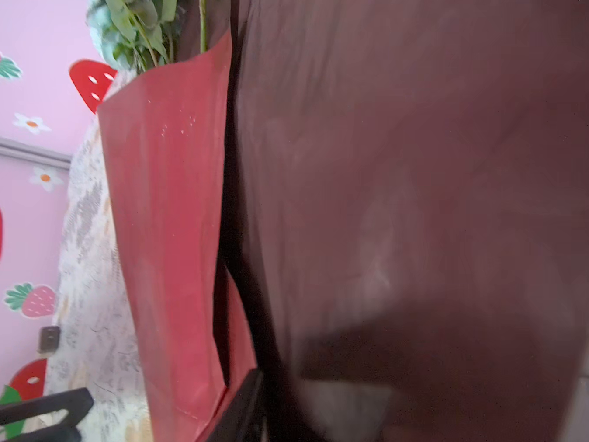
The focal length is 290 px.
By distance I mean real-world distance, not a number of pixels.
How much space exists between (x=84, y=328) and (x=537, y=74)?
57.4 cm

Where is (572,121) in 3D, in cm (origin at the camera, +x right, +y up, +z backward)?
(8.7, 2.9, -8.5)

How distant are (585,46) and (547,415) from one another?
0.106 meters

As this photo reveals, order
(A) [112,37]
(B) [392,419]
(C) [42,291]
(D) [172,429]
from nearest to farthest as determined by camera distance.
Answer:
1. (B) [392,419]
2. (D) [172,429]
3. (A) [112,37]
4. (C) [42,291]

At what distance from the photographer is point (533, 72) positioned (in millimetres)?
94

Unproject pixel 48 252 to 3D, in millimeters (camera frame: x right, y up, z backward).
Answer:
(-577, -70, -740)

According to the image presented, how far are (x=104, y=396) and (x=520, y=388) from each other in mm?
420

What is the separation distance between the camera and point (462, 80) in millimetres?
109

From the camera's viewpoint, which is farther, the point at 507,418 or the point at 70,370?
the point at 70,370

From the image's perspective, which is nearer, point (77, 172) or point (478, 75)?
point (478, 75)

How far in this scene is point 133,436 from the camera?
0.946 feet

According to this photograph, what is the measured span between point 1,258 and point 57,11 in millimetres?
503

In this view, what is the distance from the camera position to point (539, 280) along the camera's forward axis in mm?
87

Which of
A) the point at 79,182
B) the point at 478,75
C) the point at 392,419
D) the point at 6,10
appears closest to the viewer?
the point at 392,419

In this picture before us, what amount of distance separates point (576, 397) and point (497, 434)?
2.6cm

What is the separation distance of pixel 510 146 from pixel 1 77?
2.682 ft

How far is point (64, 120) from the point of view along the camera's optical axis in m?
0.697

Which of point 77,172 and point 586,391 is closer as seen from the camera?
point 586,391

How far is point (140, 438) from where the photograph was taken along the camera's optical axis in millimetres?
276

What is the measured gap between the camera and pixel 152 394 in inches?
8.97

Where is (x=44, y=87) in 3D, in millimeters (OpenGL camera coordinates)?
(-489, 247, -614)

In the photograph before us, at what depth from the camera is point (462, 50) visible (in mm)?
111

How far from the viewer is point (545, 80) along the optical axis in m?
0.091
